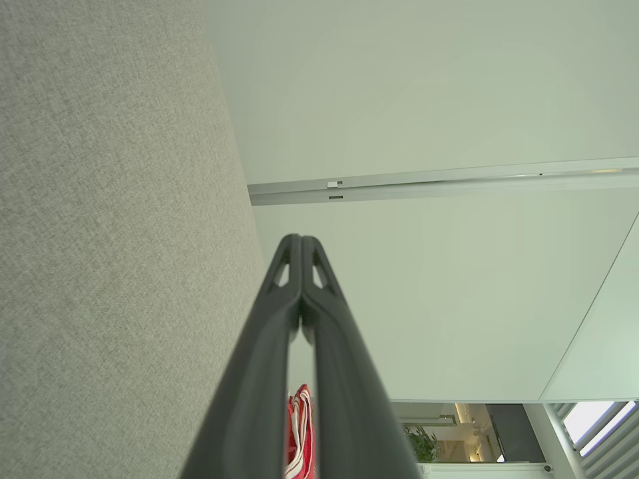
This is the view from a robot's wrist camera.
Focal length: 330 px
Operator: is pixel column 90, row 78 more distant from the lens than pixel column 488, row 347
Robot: no
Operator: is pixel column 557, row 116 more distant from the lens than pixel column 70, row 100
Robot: yes
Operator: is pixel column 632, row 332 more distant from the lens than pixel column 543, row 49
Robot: yes
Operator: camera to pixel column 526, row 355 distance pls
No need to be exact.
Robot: 113 centimetres
